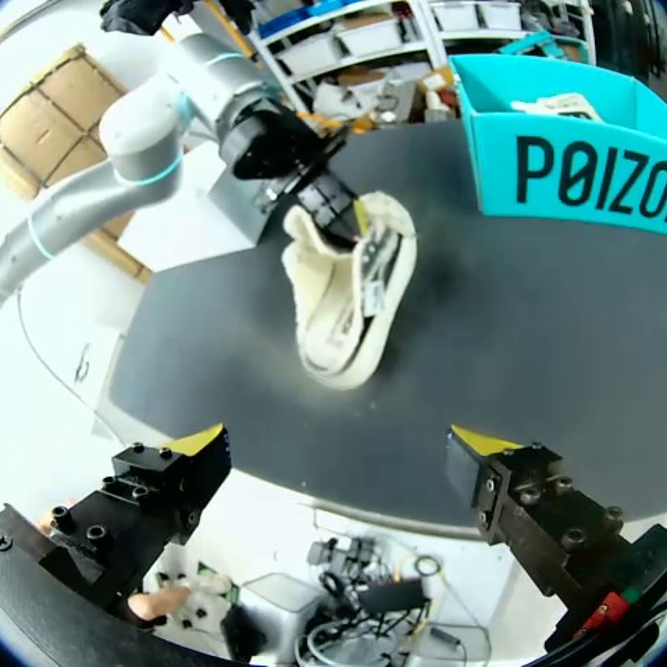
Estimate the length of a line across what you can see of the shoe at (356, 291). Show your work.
Real size: about 12.9 cm
Opposite edges: (295, 303), (407, 282)
Size in pixels = sqrt((407 - 295)^2 + (303 - 282)^2) = 114 px
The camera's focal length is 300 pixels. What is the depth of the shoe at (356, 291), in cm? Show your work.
Distance from the camera = focal length * real size / size in pixels = 300 * 12.9 / 114 = 33.9 cm
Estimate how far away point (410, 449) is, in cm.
26.9
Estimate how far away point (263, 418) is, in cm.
35.2
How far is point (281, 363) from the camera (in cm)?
37.6
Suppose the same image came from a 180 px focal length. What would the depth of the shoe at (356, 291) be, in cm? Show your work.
Distance from the camera = focal length * real size / size in pixels = 180 * 12.9 / 114 = 20.4 cm
